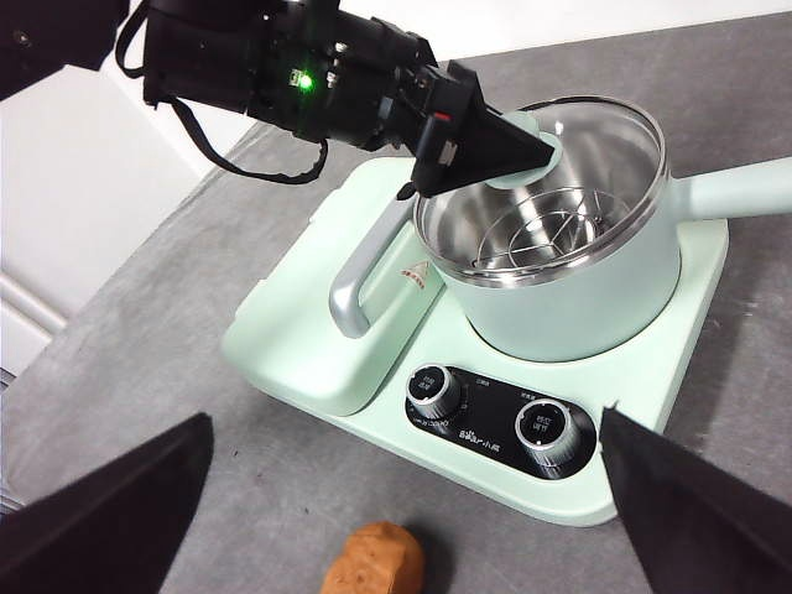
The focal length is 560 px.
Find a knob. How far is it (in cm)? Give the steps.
Pixel: (433, 389)
Edges: (417, 369), (449, 412)
Size in pixels = sqrt((449 - 417)^2 + (412 - 369)^2) = 54 px
Physical size ≈ 3.7 cm
Distance = focal length * physical size / size in pixels = 560 * 3.7 / 54 = 38.4 cm
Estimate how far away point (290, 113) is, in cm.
29.5
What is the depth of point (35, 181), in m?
1.36
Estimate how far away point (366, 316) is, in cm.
40.9
